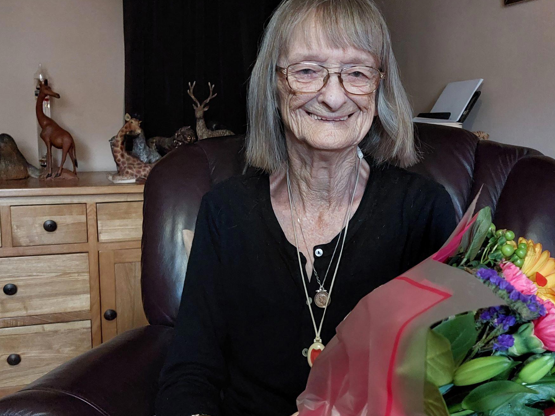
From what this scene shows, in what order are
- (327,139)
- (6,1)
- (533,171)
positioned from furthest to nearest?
(6,1), (533,171), (327,139)

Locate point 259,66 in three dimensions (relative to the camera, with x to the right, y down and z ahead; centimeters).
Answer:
(-3, -28, 118)

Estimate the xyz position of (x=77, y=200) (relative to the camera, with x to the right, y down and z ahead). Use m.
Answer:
(-0.78, -0.03, 2.34)

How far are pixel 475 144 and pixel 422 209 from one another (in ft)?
1.49

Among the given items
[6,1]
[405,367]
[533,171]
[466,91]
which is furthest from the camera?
[6,1]

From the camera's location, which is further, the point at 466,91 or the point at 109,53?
the point at 109,53

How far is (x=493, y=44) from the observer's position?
216 cm

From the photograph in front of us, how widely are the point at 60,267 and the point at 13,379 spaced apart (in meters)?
0.48

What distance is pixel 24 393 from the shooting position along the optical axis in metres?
1.07

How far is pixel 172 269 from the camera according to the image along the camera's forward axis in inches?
57.2

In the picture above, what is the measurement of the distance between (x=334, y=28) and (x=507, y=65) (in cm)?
129

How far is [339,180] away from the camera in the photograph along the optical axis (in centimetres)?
114

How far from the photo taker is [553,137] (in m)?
1.89

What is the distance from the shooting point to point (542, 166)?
131 centimetres

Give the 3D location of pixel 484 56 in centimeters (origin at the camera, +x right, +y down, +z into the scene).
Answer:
(79, -58, 222)

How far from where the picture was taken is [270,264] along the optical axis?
109cm

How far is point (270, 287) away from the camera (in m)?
1.08

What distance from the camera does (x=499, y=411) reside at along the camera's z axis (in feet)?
1.75

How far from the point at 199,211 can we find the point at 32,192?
4.44 ft

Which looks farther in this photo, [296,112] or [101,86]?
[101,86]

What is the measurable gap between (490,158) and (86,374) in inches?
40.3

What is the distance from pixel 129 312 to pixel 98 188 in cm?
54

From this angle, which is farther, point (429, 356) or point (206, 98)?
point (206, 98)
